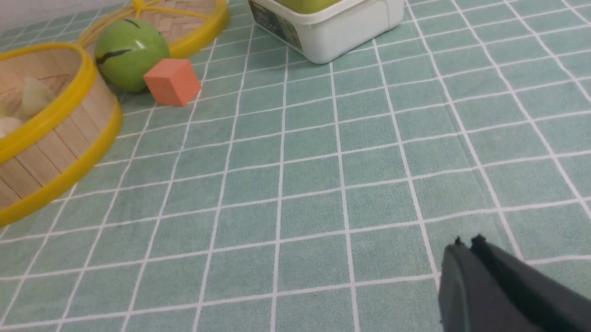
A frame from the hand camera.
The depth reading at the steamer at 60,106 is 36.1 cm.
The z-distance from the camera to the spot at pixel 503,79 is 35.1 cm.
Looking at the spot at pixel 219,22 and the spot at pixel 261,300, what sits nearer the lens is the spot at pixel 261,300.
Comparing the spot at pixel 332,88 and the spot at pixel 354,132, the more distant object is the spot at pixel 332,88.
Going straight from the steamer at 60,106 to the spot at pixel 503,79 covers 37.6 cm.
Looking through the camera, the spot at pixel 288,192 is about 31.1 cm away.
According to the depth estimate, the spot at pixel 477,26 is 41.9 cm from the camera.
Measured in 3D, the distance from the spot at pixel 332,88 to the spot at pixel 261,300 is 22.2 cm.
